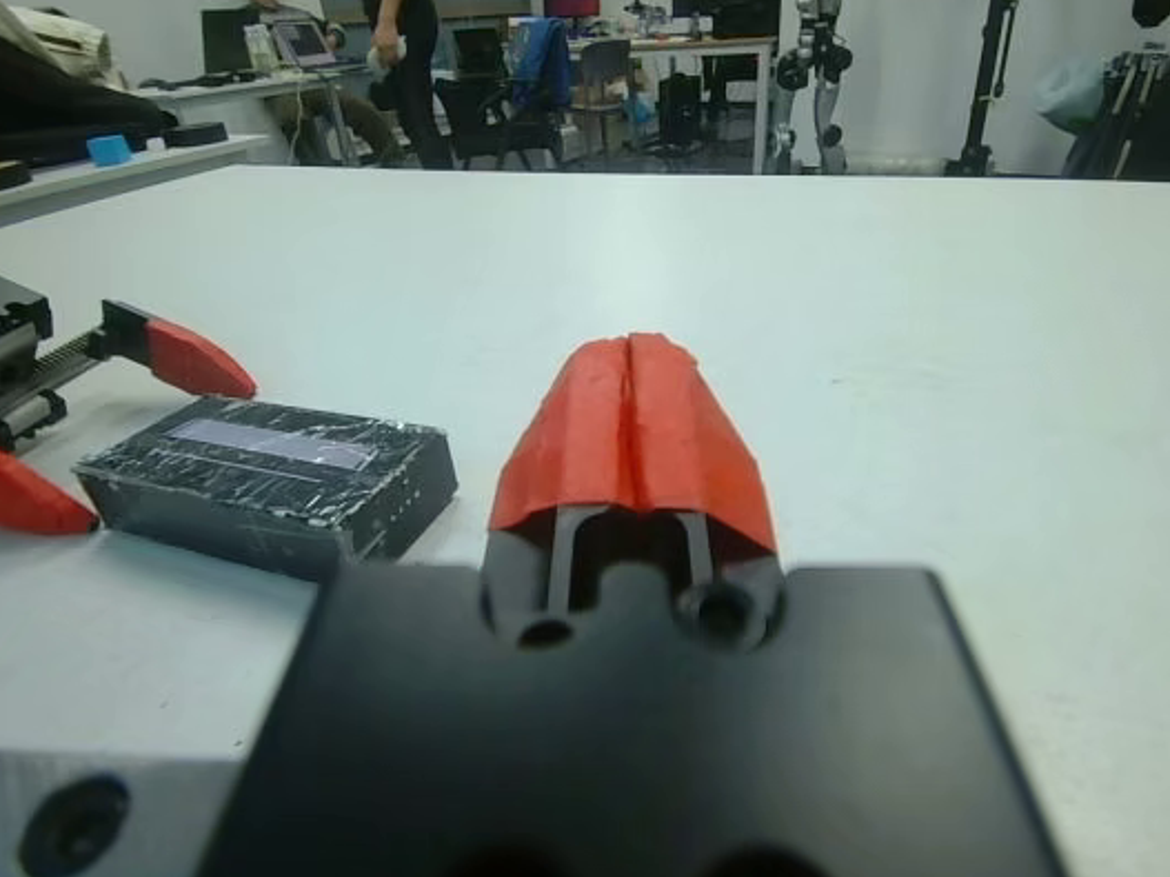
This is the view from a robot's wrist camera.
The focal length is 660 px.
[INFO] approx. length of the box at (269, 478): 120 mm
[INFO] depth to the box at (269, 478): 208 mm
